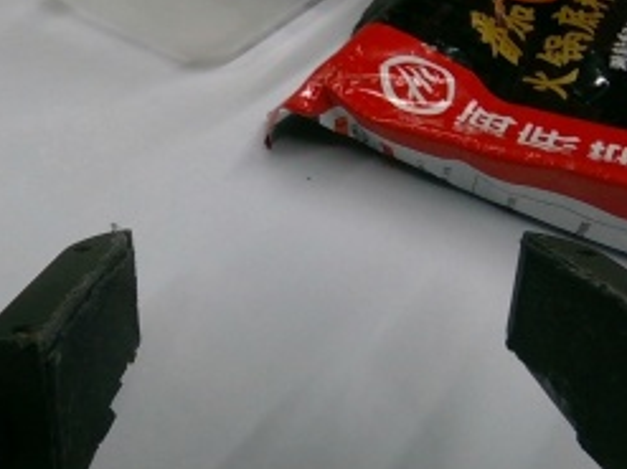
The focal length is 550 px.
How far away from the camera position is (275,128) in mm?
217

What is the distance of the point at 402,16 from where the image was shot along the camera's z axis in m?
0.209

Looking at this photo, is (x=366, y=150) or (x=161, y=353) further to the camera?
(x=366, y=150)

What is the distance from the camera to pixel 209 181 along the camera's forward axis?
0.642 feet

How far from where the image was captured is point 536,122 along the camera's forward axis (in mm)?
189

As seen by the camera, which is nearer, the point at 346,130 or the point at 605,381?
the point at 605,381

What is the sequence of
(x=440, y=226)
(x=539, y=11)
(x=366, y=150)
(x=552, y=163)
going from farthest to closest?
(x=539, y=11)
(x=366, y=150)
(x=440, y=226)
(x=552, y=163)

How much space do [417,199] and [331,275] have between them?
4.6 cm

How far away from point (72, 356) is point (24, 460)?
0.044 feet

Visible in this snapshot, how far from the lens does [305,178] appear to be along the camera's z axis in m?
0.198

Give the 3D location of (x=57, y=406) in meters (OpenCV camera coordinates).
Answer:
(-0.031, 0.021, 0.064)

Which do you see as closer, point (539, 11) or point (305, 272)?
point (305, 272)

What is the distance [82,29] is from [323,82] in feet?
0.499

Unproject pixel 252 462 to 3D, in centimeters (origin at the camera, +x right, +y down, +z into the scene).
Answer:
(-1.5, 5.5, 13.1)

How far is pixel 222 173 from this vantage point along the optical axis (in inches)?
7.82

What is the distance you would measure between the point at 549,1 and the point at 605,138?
0.282 feet

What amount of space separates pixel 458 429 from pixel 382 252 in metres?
0.059

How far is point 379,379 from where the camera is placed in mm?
148

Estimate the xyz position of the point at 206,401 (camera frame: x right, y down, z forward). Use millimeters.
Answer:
(-28, 43, 141)

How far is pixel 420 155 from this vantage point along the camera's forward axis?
0.184 metres

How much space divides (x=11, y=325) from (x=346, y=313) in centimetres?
10.8

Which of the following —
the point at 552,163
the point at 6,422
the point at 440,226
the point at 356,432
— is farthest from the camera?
the point at 440,226

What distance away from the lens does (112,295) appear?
0.267ft
